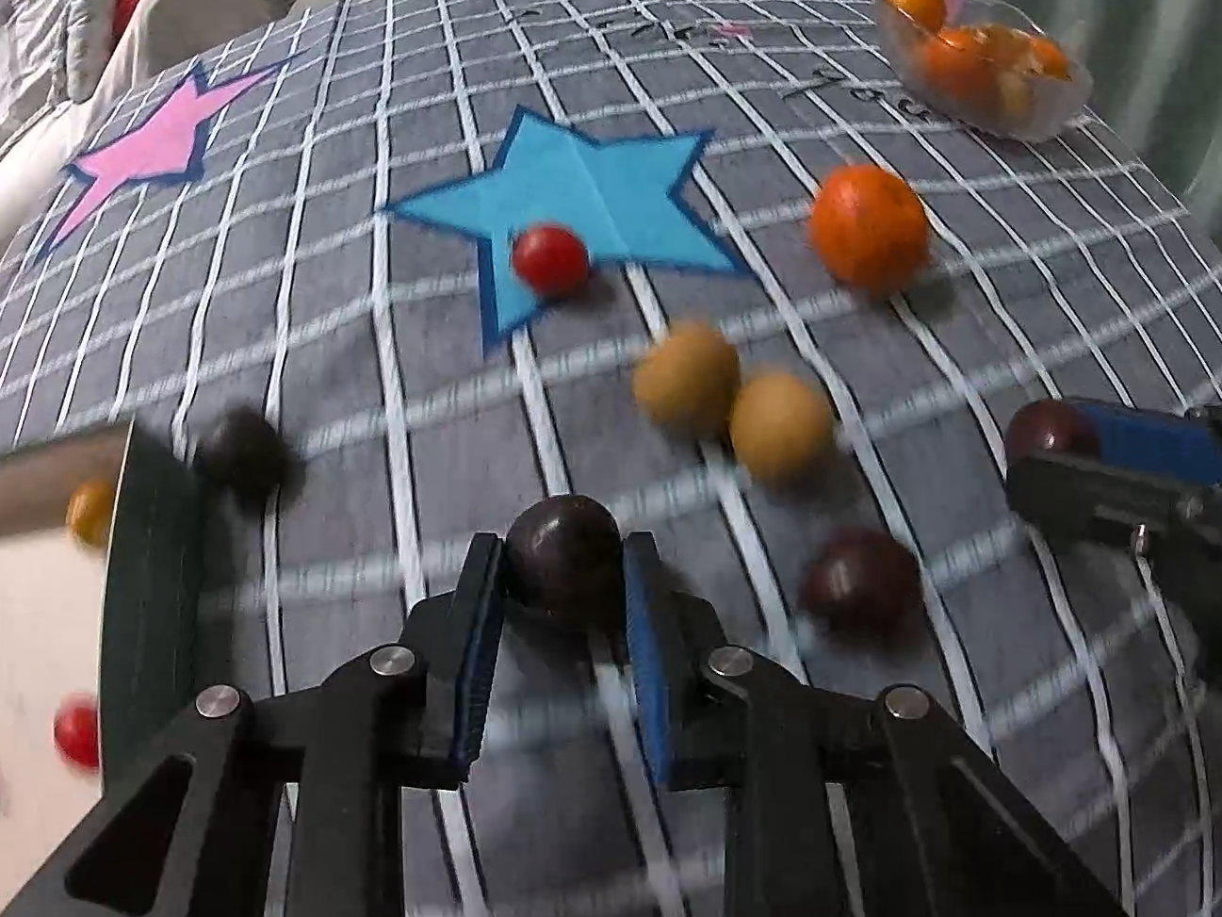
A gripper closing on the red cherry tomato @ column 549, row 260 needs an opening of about 2.2 cm.
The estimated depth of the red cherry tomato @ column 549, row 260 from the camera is 16.2 cm.
